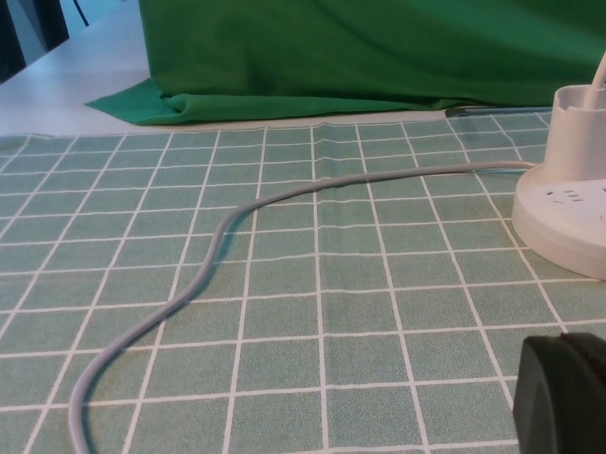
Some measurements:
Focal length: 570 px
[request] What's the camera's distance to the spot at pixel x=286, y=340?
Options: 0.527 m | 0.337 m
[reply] 0.337 m
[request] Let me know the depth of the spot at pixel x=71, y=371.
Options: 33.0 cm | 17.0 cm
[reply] 33.0 cm
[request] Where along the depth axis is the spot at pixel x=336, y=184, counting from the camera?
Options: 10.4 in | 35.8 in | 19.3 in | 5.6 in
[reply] 19.3 in
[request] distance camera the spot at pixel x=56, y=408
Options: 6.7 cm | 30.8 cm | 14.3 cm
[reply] 30.8 cm
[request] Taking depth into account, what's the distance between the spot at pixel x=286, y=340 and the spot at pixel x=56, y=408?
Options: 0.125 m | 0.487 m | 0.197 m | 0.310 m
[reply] 0.125 m
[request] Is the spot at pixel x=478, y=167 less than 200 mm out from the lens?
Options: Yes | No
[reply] No
